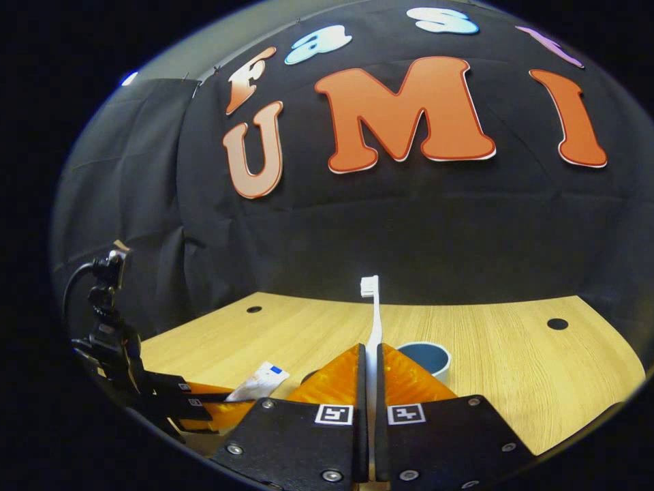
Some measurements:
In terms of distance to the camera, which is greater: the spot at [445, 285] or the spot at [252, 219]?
the spot at [252, 219]
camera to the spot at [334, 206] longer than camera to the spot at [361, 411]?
yes
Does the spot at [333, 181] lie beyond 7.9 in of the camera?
yes
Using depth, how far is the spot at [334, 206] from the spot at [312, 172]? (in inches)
4.3 in
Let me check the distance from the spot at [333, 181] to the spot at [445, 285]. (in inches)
14.8 in
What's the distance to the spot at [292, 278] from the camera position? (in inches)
26.7 in
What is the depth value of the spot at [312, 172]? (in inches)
19.9 in
